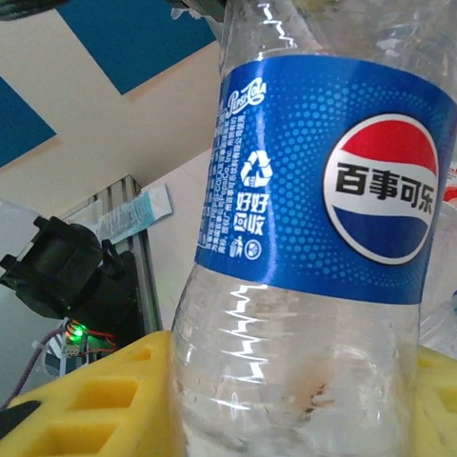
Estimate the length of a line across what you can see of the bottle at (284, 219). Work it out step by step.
Physical span ≈ 4.6 cm
Endpoints: (204, 206), (430, 243)
Span in the image = √((430 − 204)² + (243 − 206)²) = 229 px
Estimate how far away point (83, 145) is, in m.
0.63
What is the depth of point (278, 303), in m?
0.06
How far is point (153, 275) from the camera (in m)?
0.49
